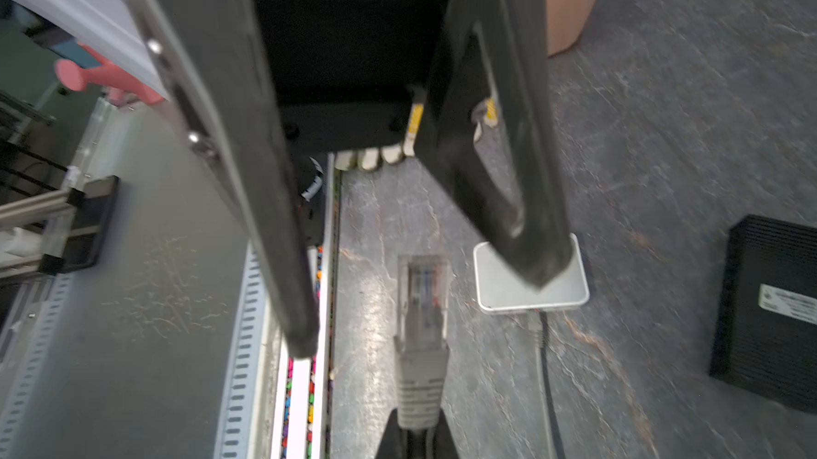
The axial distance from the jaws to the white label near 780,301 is 14 centimetres.
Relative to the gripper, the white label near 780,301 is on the right.
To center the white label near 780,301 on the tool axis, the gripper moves 30 centimetres to the right and 6 centimetres down.
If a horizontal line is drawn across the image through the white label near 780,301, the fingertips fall below it.
